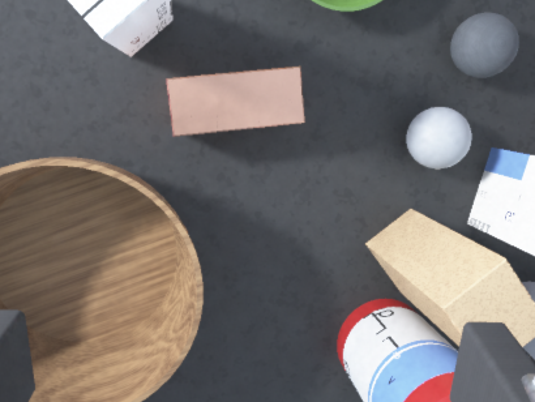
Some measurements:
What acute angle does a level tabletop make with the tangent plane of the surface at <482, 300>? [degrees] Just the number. 0
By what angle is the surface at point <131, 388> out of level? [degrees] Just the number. 85
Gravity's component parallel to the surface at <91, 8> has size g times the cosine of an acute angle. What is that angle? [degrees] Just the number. 90
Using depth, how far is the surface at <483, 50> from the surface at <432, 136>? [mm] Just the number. 59
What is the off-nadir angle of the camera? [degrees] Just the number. 16
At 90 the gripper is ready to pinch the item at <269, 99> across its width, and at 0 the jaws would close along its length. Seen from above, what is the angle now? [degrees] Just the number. 7
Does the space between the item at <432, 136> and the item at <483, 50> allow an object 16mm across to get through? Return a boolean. True
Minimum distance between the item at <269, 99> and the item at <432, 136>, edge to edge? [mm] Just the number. 75
